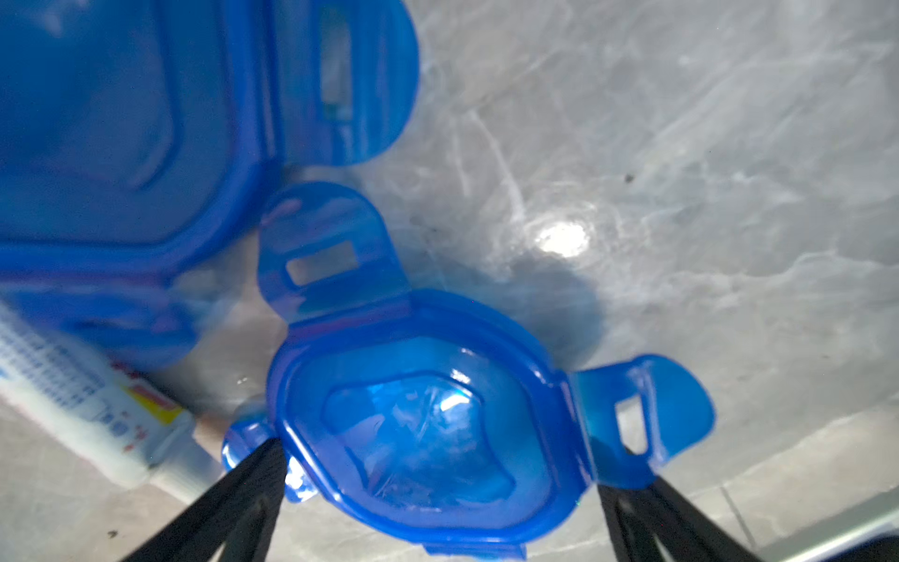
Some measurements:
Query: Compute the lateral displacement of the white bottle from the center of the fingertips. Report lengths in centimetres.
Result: 8.4cm to the left
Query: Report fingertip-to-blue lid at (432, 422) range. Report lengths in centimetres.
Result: roughly 1.8cm
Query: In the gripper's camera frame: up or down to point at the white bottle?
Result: up
